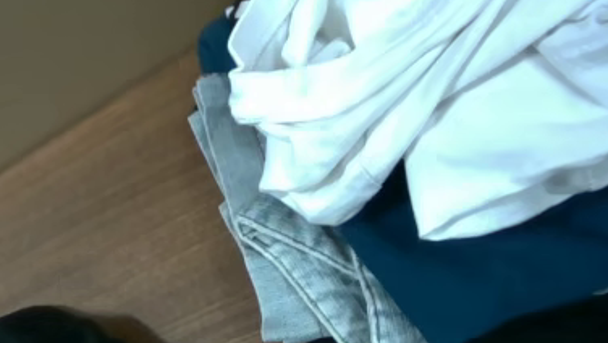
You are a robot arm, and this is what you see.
camera to the spot at pixel (x=563, y=84) distance pls
Give it in m.
Answer:
Around 0.178m
camera to the spot at pixel (x=337, y=288) distance pls
Give it in m.
Answer:
Around 0.242m
camera to the spot at pixel (x=592, y=220) distance pls
Give it in m.
Answer:
Around 0.198m
